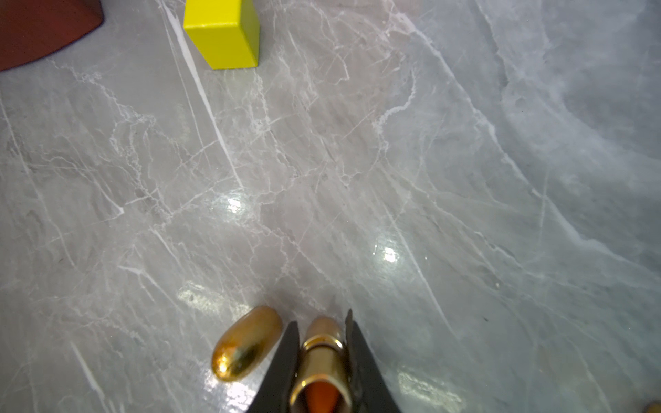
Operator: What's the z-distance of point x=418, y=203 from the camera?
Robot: 4.9 inches
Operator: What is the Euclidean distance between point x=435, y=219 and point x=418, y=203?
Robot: 0.5 inches
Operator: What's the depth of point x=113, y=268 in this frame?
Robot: 5.0 inches
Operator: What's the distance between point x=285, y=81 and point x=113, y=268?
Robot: 5.5 inches
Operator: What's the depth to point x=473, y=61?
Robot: 5.4 inches
